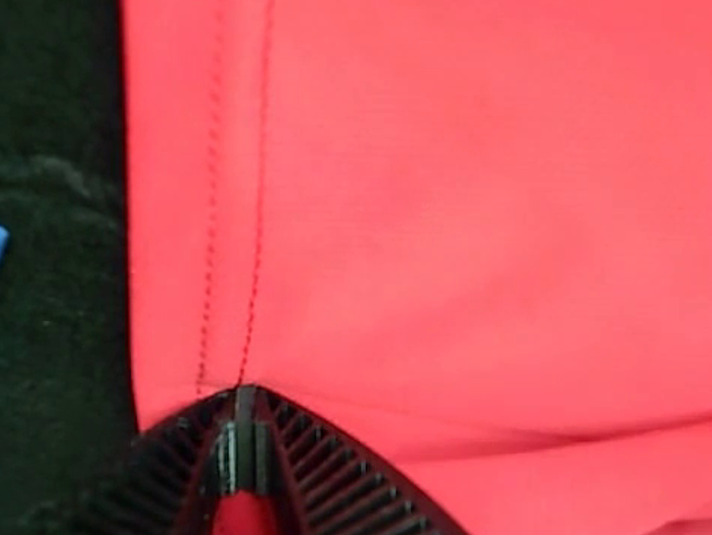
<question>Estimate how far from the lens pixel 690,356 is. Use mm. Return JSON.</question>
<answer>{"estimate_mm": 140}</answer>
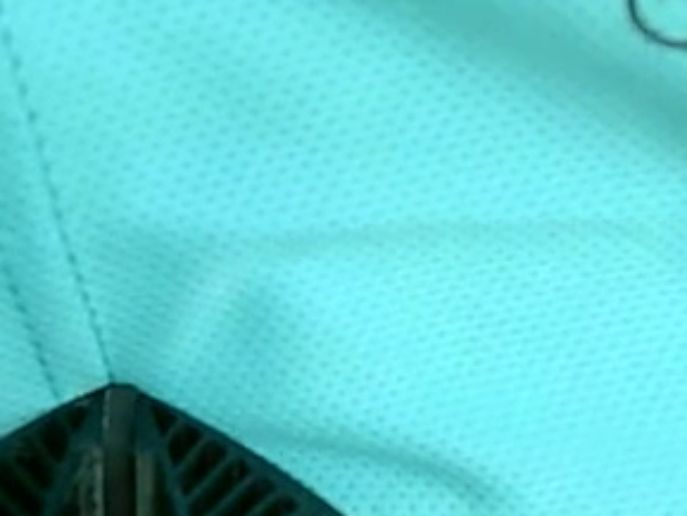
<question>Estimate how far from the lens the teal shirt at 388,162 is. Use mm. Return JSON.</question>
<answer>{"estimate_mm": 120}</answer>
